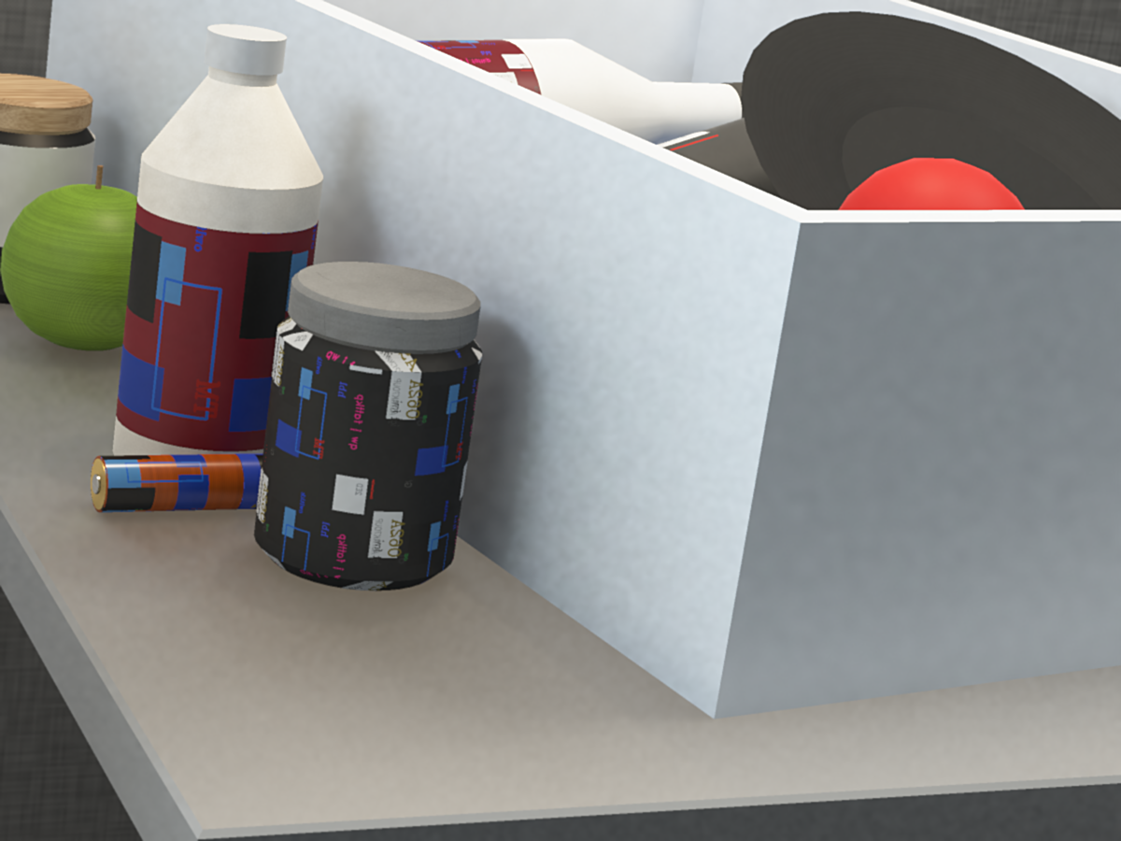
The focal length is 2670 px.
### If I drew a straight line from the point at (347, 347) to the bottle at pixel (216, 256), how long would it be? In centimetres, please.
~10 cm

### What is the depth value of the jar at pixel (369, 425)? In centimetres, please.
~92 cm

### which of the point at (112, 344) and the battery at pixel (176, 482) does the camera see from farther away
The point at (112, 344)

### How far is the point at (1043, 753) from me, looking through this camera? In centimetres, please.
~90 cm

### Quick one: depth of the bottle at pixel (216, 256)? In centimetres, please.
~100 cm

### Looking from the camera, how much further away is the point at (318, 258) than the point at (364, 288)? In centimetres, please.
~16 cm

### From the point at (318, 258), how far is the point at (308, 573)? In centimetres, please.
~20 cm

